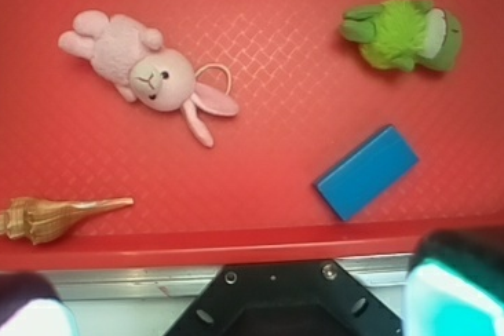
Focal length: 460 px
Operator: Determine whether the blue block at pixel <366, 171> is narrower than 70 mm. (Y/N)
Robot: Y
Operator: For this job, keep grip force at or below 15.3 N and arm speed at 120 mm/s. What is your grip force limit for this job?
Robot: 15.3 N
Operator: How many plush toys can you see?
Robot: Two plush toys
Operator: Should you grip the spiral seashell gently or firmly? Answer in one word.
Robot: Gently
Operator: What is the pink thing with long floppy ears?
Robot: It is a plush bunny with a loop attached.
